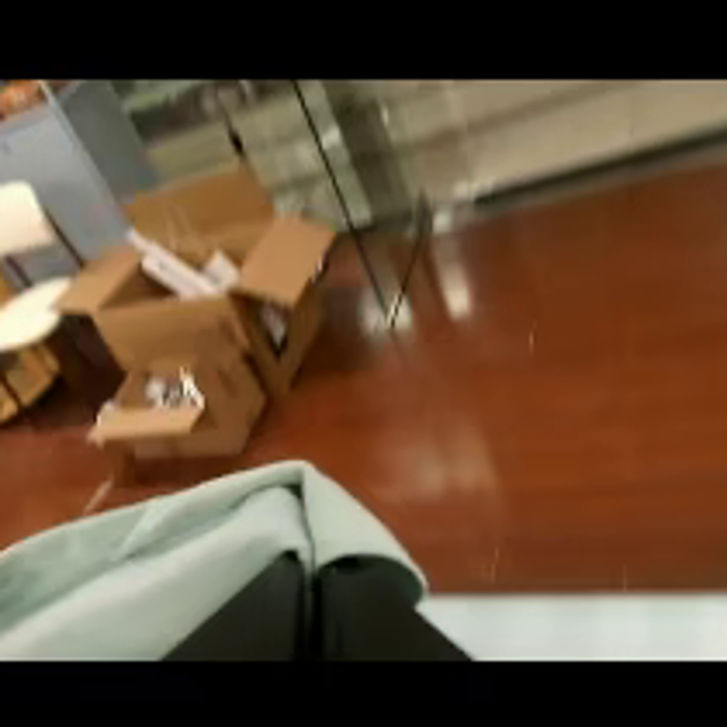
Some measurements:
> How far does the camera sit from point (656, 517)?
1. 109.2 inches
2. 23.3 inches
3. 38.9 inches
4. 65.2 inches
4
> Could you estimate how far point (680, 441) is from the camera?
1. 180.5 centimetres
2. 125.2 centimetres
1
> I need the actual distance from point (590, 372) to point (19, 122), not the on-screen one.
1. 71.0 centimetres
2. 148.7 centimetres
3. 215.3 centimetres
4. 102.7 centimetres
3
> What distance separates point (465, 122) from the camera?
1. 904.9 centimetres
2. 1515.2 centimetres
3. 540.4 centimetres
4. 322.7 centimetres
4
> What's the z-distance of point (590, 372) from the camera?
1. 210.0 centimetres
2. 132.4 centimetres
1
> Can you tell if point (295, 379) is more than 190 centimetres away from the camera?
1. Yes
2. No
1
